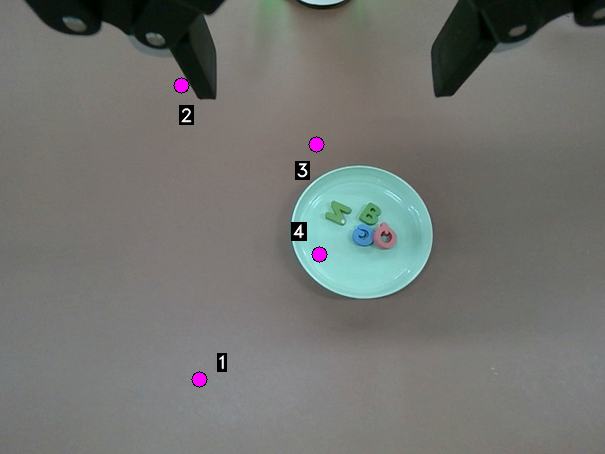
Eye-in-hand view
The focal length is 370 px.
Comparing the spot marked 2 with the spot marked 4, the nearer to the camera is the spot marked 4.
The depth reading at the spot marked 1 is 47 cm.
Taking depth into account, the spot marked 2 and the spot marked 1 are 48 cm apart.
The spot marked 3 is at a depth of 59 cm.
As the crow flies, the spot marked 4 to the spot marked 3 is 19 cm.
